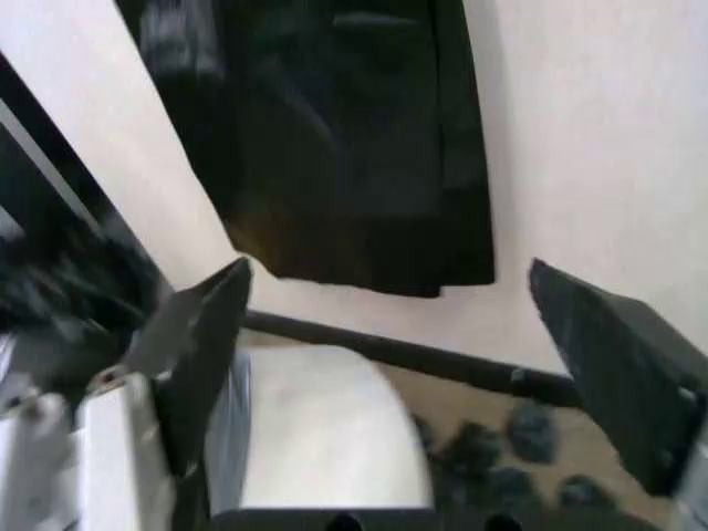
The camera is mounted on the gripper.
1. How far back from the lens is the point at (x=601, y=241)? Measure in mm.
342
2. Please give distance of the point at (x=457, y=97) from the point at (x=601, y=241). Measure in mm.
193
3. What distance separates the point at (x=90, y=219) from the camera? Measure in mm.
1045
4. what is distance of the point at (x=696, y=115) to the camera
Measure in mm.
257
